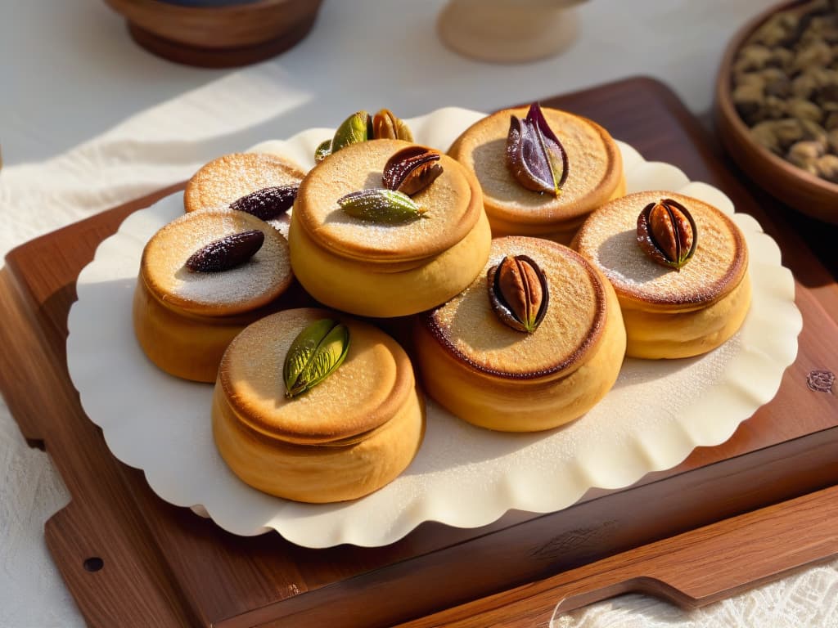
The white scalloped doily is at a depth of 45.1 centimeters.
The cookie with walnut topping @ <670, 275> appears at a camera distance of 46.7 centimeters.
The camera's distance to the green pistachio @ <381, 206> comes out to 43.8 centimeters.
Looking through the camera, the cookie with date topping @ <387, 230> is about 43.8 centimeters away.
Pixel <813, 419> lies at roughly 46.9 centimeters from the camera.
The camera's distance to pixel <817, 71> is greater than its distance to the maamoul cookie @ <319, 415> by 15.9 centimeters.
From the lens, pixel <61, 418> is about 48.4 centimeters away.
